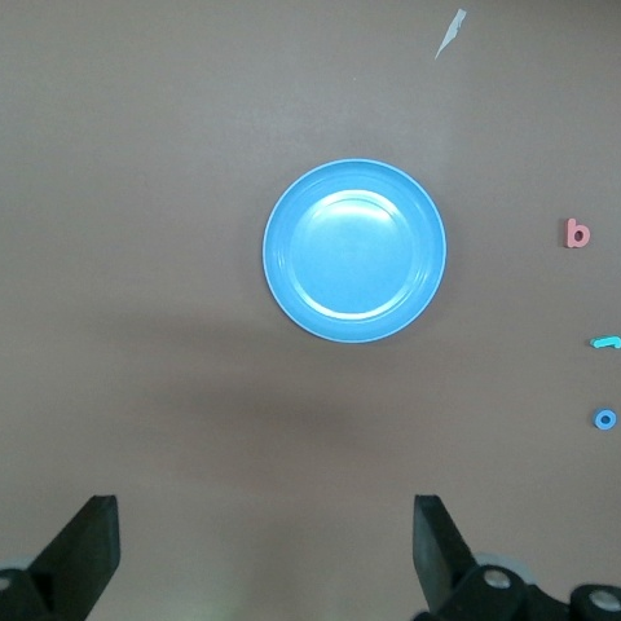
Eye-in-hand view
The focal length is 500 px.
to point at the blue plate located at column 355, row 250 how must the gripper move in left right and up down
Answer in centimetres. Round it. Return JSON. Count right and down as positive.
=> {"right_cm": 7, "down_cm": -10}
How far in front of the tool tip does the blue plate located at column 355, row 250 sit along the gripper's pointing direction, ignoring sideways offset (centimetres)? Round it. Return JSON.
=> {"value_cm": 40}
